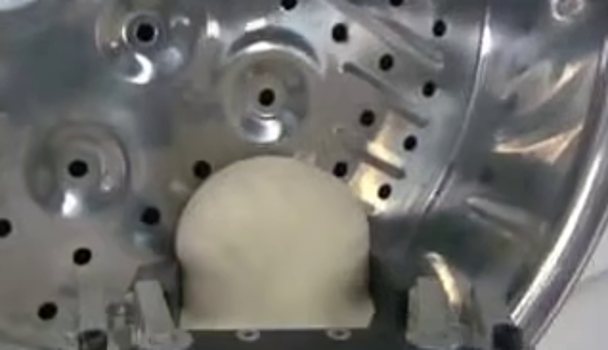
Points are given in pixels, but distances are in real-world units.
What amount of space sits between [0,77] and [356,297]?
0.15 meters

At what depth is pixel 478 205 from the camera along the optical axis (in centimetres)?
25.9

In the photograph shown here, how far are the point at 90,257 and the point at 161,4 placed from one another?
0.10 meters

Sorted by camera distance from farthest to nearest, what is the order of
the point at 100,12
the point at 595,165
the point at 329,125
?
the point at 329,125 > the point at 595,165 > the point at 100,12

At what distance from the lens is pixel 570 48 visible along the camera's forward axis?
22.5 cm

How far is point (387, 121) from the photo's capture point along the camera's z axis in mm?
257

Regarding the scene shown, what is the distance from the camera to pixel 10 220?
0.21 metres

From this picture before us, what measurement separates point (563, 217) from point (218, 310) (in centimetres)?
12.7

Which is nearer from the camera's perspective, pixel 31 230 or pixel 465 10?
pixel 31 230

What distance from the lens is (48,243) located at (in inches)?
8.67

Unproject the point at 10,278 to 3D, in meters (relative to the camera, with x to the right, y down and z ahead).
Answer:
(-0.103, 0.036, 0.218)

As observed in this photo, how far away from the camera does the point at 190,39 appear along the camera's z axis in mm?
217

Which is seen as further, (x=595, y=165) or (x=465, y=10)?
(x=465, y=10)

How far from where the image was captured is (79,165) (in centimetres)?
21.6

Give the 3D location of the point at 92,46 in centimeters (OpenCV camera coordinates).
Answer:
(-7.0, -4.3, 20.3)

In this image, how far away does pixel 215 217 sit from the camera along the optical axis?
0.24 meters

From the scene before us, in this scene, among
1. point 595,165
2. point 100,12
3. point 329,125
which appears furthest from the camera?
point 329,125

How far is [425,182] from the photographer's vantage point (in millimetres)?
270

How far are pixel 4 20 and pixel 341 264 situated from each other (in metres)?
0.14

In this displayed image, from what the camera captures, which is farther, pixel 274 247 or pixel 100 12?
pixel 274 247

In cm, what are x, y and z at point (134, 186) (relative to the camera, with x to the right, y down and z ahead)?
(-6.2, 0.4, 22.7)

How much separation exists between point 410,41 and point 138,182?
0.387ft

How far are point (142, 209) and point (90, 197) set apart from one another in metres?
0.02
